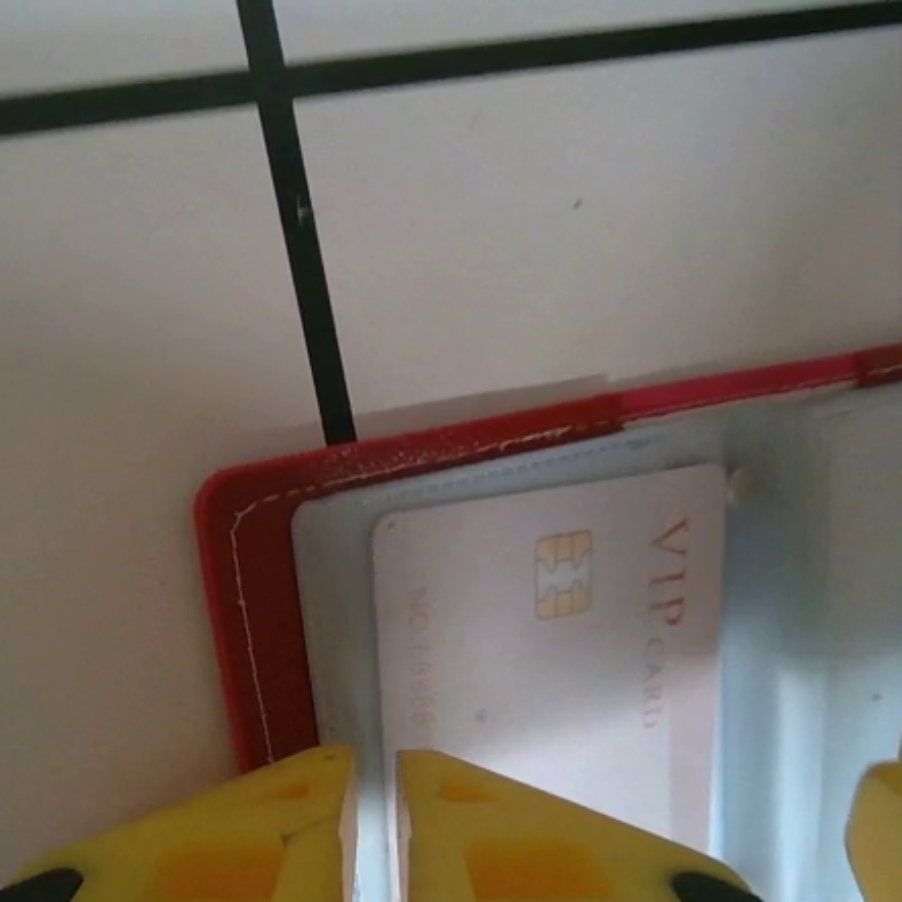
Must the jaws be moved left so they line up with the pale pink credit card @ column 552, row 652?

nope

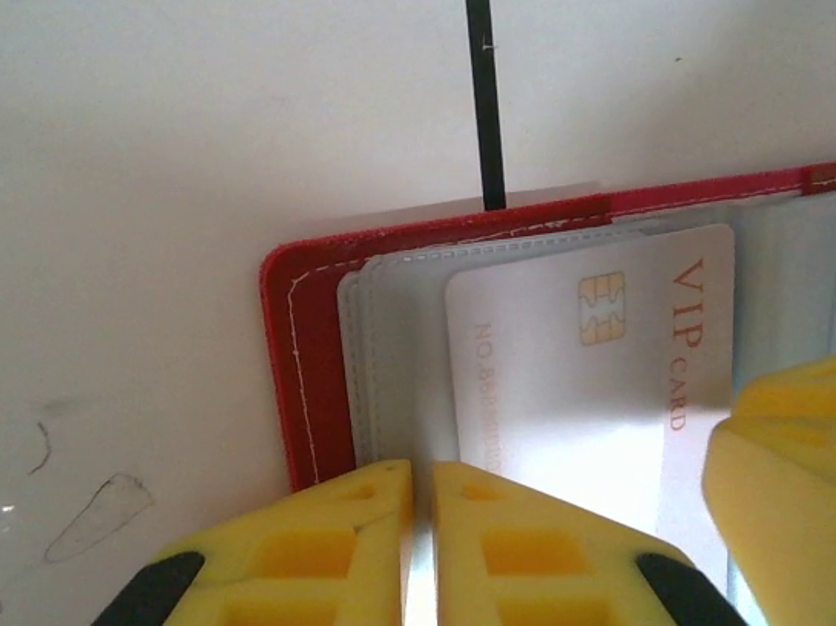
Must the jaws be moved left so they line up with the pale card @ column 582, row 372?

nope

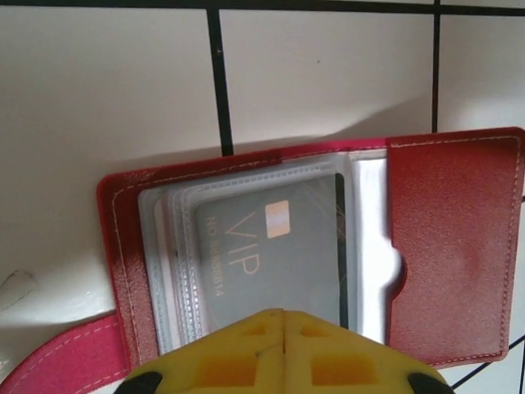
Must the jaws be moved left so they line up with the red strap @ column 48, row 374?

yep

